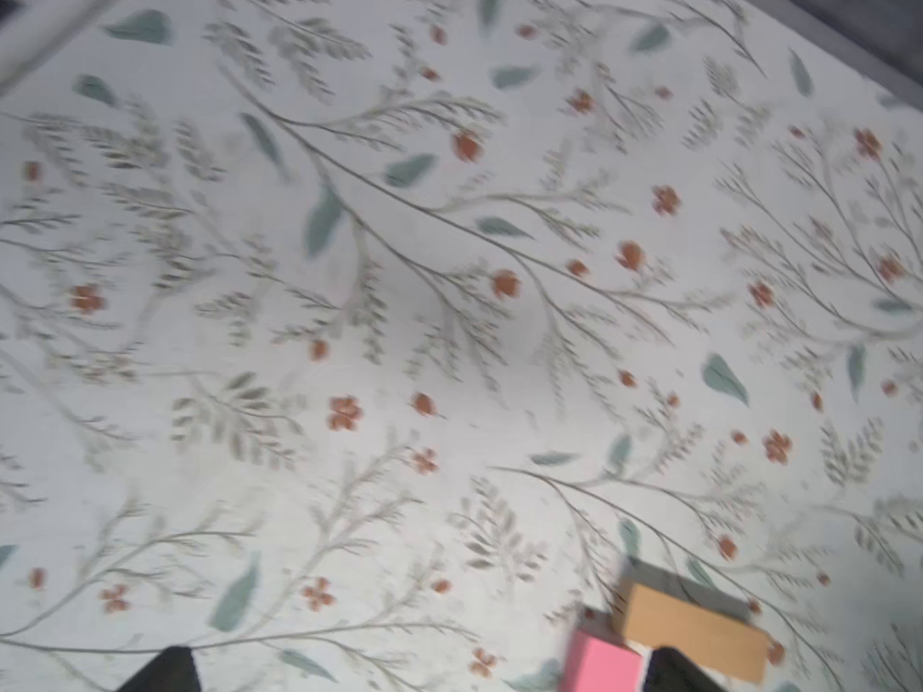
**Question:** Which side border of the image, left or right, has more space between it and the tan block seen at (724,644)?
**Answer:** left

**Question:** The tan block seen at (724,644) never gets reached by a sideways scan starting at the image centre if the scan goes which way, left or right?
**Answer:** left

